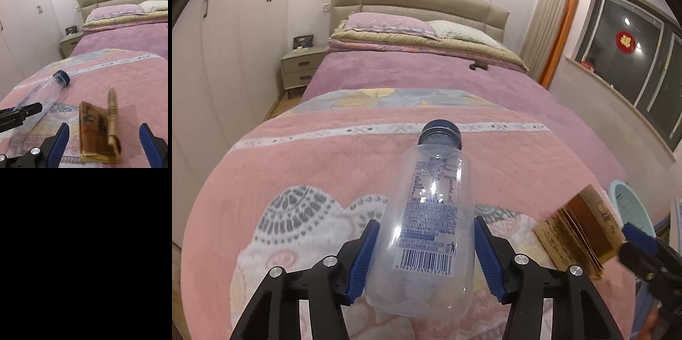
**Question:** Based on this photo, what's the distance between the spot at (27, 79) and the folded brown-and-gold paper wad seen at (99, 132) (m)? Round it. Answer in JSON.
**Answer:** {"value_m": 0.38}

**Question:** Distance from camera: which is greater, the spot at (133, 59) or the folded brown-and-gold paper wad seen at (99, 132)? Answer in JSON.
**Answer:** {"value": "spot at (133, 59)"}

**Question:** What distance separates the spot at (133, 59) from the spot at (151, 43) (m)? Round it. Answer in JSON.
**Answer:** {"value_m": 0.64}

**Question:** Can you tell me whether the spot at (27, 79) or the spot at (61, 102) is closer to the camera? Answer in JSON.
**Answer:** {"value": "spot at (61, 102)"}

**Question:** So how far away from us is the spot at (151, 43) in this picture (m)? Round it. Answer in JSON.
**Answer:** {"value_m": 0.77}

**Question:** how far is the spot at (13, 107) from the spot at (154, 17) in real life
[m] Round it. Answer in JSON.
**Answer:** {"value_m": 1.52}

